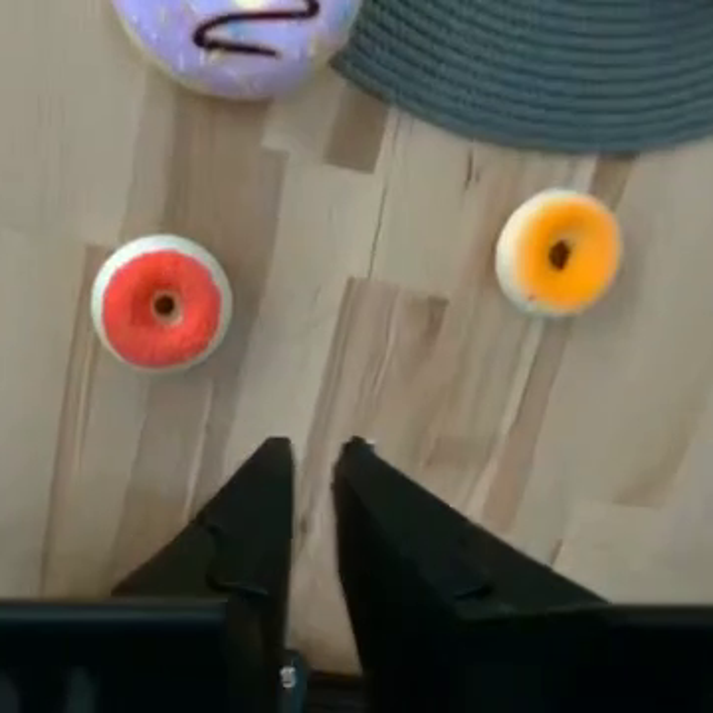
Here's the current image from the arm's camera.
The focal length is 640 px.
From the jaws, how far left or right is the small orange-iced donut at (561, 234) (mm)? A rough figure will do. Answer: 104 millimeters right, roughly.
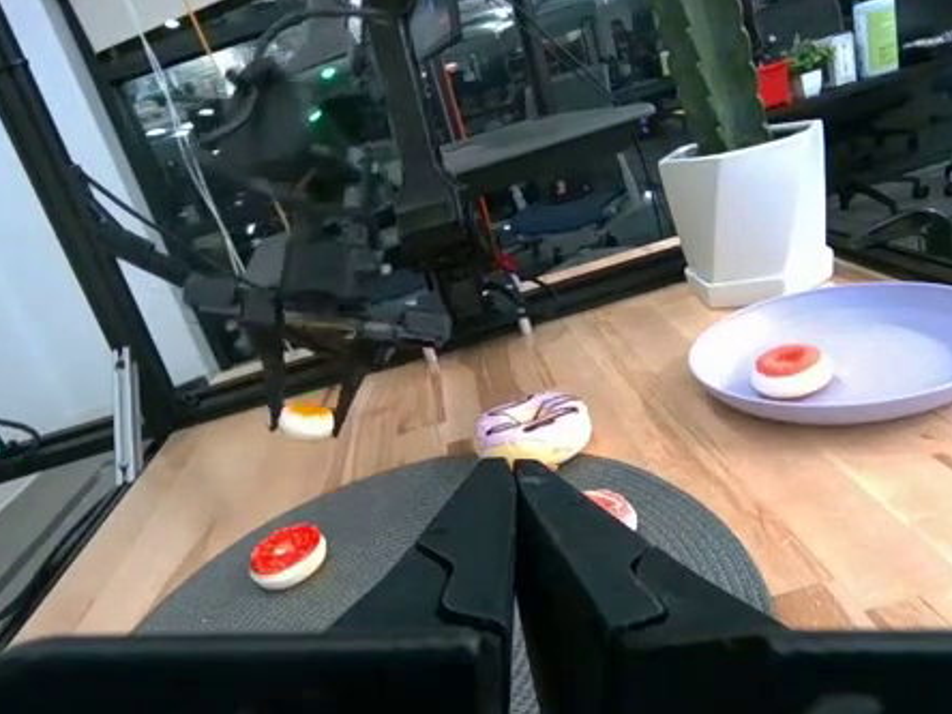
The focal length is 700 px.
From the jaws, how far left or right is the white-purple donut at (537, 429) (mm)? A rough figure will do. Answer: 46 millimeters right, roughly.
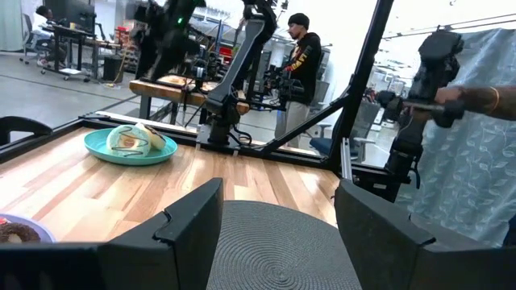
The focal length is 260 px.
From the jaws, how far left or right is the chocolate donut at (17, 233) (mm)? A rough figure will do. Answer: 287 millimeters left, roughly.
